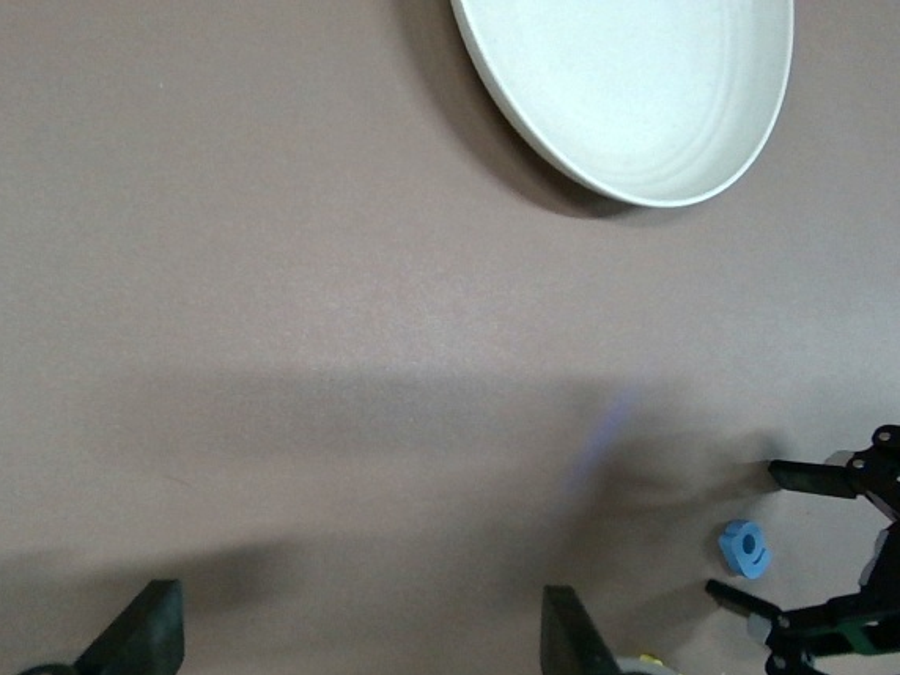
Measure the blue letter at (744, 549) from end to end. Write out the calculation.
Physical span ≈ 3.5 cm
Edge pixels: (733, 521), (755, 578)
Apparent span = √((755 − 733)² + (578 − 521)²) = 61 px
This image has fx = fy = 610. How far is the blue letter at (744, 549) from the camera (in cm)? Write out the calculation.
Distance = focal length × physical span ÷ apparent span = 610 × 3.5 ÷ 61 = 35.0 cm
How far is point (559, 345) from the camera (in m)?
0.276
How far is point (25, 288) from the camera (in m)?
0.182
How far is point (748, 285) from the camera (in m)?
0.334
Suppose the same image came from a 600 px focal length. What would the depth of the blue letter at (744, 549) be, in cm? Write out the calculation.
Distance = focal length × physical span ÷ apparent span = 600 × 3.5 ÷ 61 = 34.4 cm
